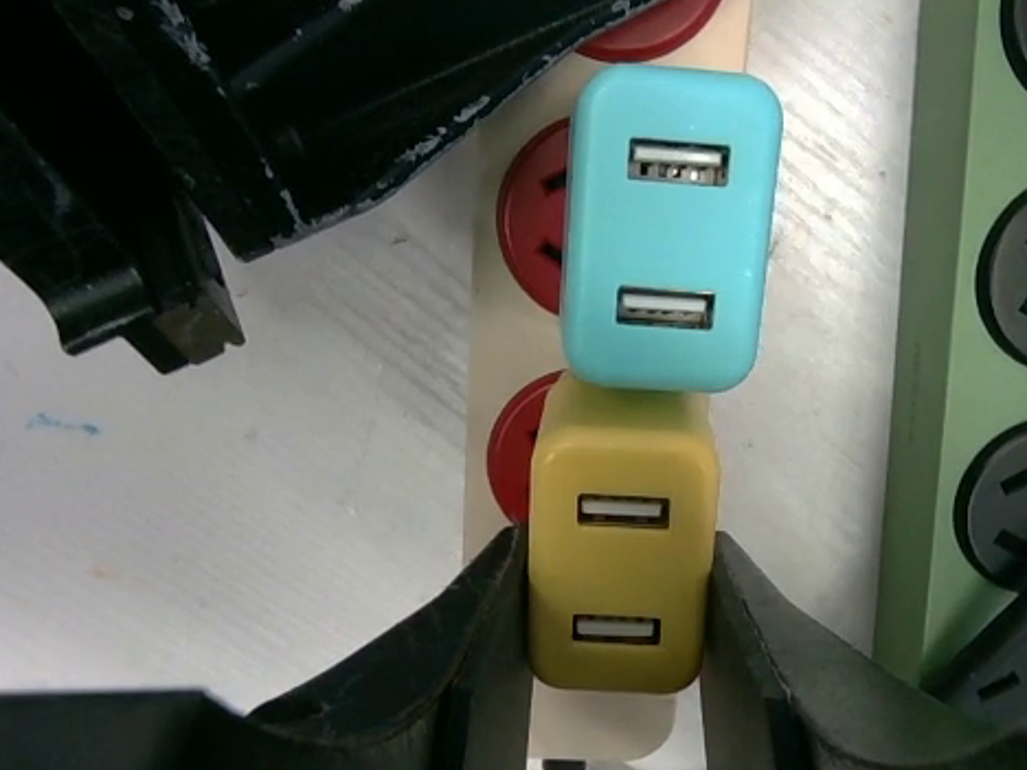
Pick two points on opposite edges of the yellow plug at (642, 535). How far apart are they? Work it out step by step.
Actual size ≈ 2.6 cm
Endpoints: (529, 528), (713, 541)
Apparent size = √((713 - 529)² + (541 - 528)²) = 184 px
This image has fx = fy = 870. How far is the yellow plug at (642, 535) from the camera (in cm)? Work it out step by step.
Depth = focal length · actual size / apparent size = 870 · 2.6 / 184 = 12.3 cm
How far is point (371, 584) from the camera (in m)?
0.203
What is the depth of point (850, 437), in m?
0.194
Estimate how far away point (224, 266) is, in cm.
18.3
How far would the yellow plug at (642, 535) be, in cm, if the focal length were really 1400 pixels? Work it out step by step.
Depth = focal length · actual size / apparent size = 1400 · 2.6 / 184 = 19.8 cm
